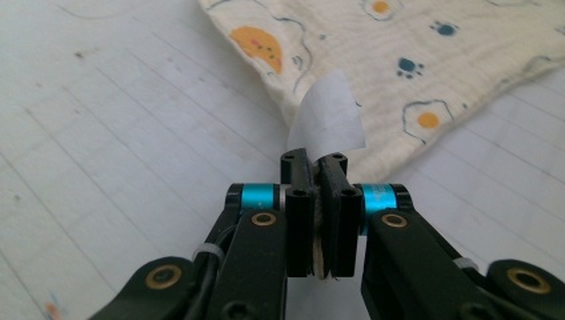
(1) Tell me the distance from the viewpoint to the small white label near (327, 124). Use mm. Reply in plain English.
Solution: The small white label near (327, 124) sits about 101 millimetres away.
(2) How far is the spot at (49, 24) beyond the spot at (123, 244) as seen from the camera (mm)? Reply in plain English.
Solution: Something like 65 millimetres.
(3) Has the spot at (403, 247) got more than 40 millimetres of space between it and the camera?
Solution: yes
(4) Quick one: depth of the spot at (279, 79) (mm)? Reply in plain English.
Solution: Around 154 millimetres.
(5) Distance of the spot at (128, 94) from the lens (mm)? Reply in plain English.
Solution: That's 154 millimetres.
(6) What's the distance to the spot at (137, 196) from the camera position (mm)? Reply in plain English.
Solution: The camera is 125 millimetres from the spot at (137, 196).
